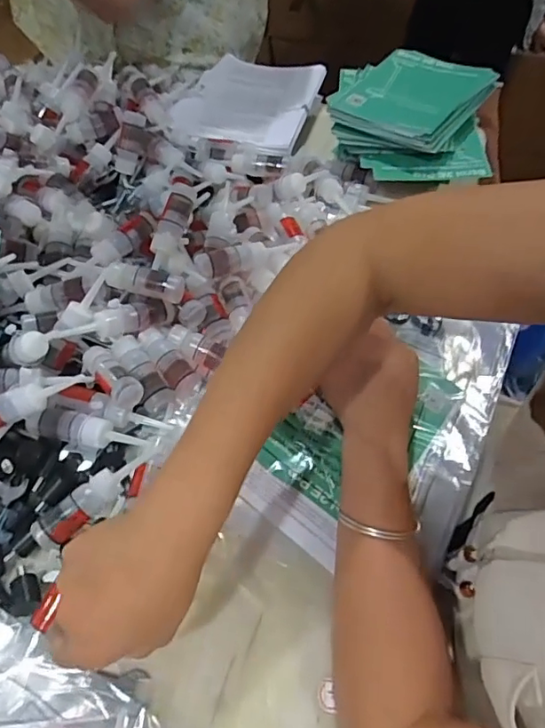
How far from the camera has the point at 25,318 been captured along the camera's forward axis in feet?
1.59

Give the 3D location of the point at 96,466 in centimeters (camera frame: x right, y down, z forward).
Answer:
(-14.5, 8.4, 44.9)

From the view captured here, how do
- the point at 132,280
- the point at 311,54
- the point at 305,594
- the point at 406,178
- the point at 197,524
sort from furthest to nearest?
the point at 311,54, the point at 406,178, the point at 132,280, the point at 305,594, the point at 197,524

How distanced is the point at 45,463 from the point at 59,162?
36.3 cm

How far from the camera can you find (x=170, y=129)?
2.277 ft

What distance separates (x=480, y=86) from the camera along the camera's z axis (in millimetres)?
661

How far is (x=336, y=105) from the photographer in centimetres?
64.6

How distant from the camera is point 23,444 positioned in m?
0.46

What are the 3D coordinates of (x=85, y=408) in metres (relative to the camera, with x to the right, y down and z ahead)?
(-0.159, 0.038, 0.462)

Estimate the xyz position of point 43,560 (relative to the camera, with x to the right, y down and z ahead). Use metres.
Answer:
(-0.179, 0.154, 0.429)

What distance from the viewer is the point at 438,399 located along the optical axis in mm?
499

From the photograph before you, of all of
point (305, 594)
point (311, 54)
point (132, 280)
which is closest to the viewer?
point (305, 594)

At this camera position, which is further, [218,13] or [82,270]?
[218,13]

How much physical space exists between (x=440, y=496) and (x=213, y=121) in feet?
1.80

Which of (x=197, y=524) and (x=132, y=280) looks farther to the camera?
(x=132, y=280)

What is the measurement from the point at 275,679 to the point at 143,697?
0.09 meters

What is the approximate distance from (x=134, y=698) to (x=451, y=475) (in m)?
0.30

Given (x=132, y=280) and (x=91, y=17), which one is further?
(x=91, y=17)

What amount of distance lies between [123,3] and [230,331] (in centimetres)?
52.0

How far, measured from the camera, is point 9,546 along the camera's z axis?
1.388 ft

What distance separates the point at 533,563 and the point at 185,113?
0.66 m

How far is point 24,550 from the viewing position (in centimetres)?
42.2

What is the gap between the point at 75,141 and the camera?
645 mm
